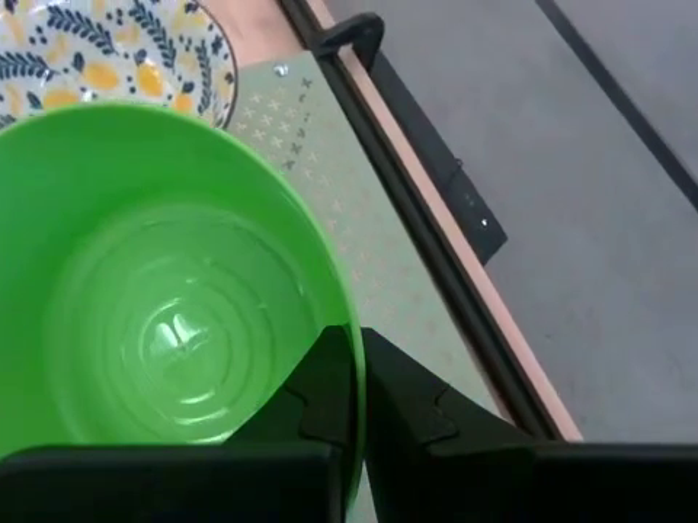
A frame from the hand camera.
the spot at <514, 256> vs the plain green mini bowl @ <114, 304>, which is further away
spot at <514, 256>
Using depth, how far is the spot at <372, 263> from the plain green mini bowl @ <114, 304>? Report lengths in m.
0.28
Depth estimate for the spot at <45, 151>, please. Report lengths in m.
0.11
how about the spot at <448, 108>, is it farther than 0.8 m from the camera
yes
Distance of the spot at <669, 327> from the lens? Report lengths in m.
1.31
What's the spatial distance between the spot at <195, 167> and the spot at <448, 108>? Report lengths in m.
1.41
